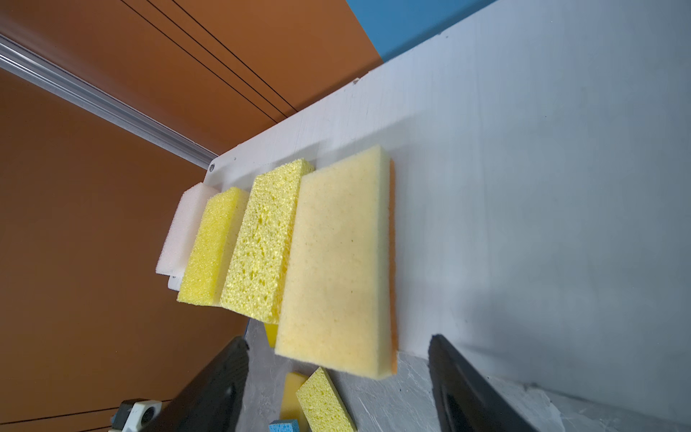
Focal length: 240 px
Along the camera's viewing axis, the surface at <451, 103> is 5.8 inches out.
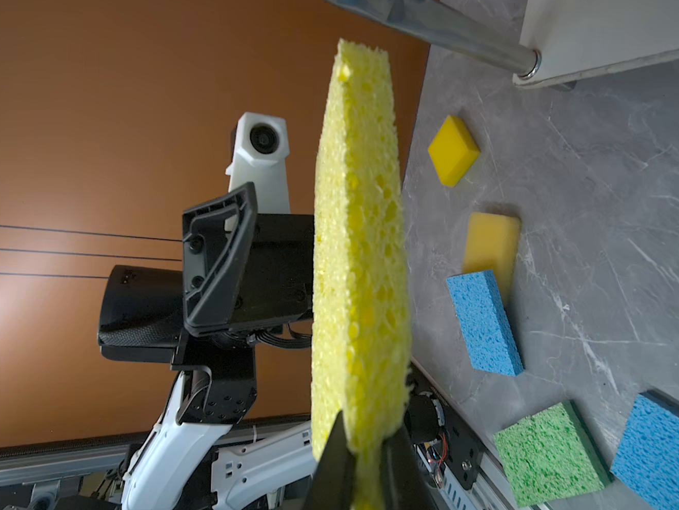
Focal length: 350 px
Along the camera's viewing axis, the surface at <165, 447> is 14.3 inches out.
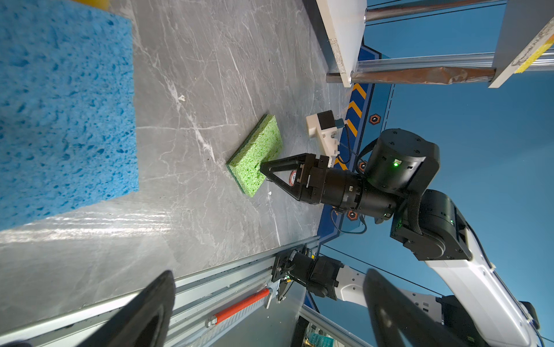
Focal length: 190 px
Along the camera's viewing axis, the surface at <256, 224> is 15.2 inches out.
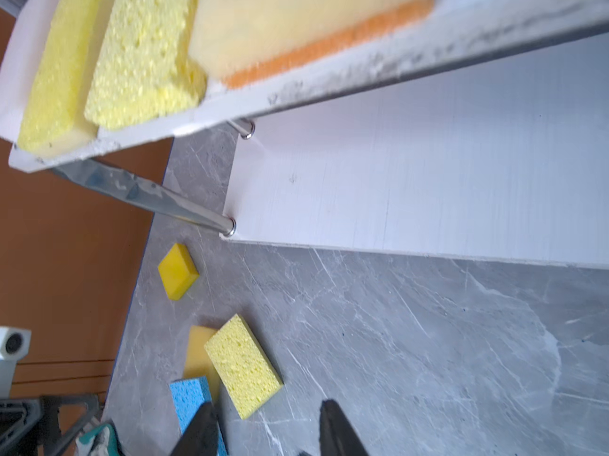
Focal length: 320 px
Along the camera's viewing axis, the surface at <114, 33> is 6.1 inches out.
